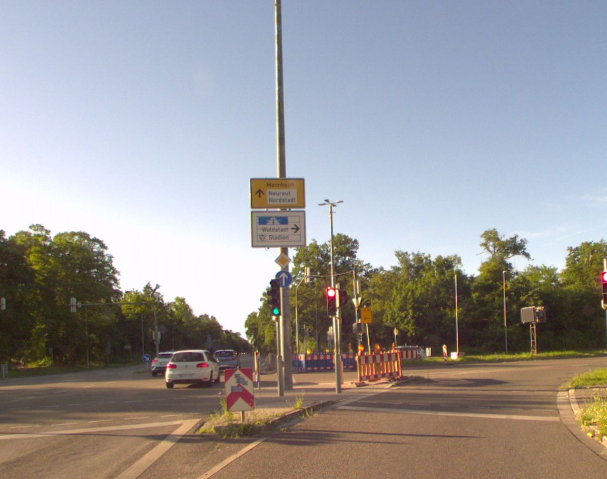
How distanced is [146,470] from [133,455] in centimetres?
100

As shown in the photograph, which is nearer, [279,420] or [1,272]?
[279,420]

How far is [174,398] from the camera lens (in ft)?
50.6

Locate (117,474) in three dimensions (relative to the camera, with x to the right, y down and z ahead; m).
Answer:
(-2.27, 2.82, 5.95)

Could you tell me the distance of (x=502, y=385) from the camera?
16.5 metres

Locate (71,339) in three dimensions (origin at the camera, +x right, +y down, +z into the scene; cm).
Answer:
(-3180, 1380, 7113)

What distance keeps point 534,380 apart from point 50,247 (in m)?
70.5

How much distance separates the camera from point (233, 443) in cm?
752

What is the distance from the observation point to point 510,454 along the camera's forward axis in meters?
6.43

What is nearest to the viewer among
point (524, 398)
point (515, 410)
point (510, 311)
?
point (515, 410)

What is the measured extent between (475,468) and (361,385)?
11.5 m

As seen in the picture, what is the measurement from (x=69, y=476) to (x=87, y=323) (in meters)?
76.0

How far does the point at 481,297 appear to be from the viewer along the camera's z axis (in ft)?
227

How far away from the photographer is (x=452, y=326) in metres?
63.2

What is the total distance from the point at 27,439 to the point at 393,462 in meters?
6.43

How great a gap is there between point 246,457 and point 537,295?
237 feet

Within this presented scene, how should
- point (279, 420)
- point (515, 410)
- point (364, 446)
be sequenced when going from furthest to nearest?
1. point (515, 410)
2. point (279, 420)
3. point (364, 446)

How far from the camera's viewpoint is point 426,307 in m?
64.1

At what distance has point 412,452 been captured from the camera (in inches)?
261

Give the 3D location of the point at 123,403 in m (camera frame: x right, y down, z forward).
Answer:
(-5.01, 4.53, 13.98)

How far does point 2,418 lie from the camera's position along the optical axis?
38.5 feet

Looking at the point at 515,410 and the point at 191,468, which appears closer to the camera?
the point at 191,468

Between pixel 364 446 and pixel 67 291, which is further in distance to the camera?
pixel 67 291
